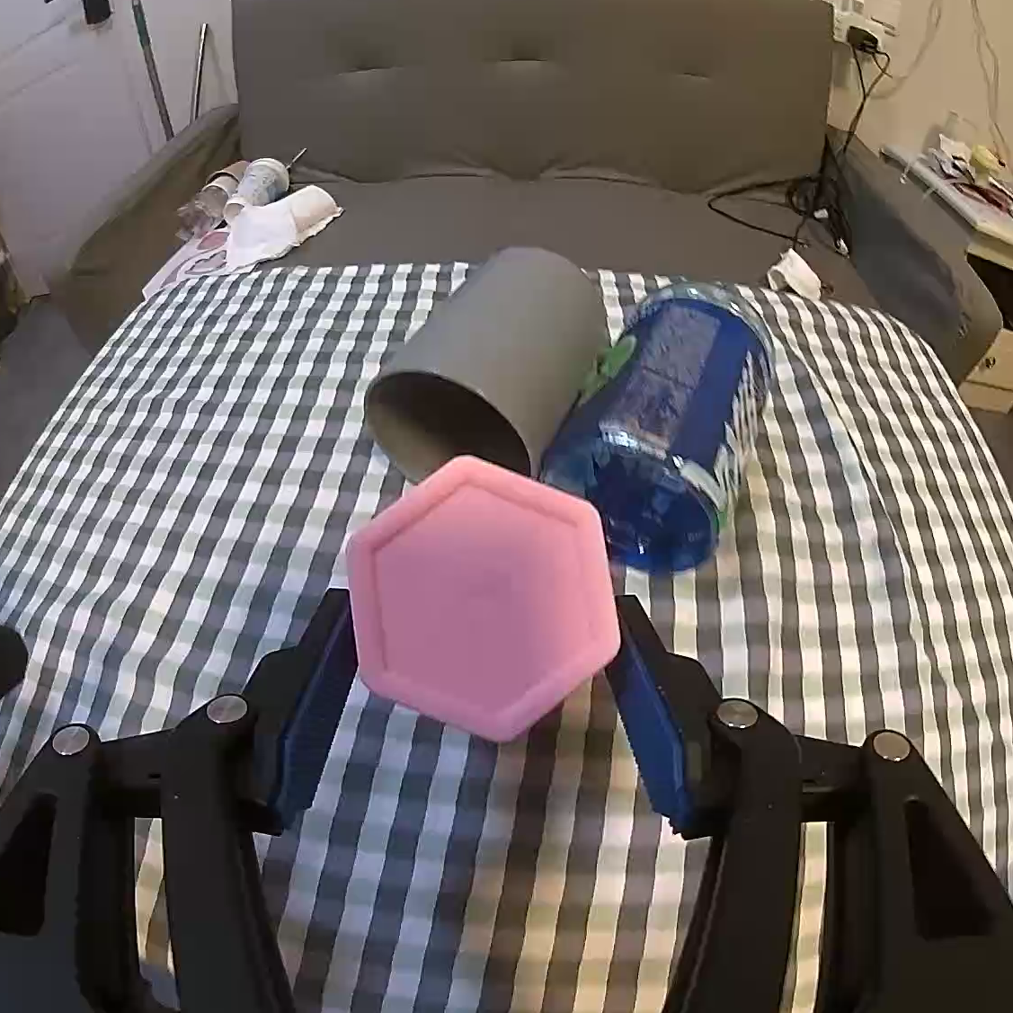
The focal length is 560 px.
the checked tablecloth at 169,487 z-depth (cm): 24
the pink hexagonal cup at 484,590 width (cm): 5
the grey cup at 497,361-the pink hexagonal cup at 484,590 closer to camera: pink hexagonal cup
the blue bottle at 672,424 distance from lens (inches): 6
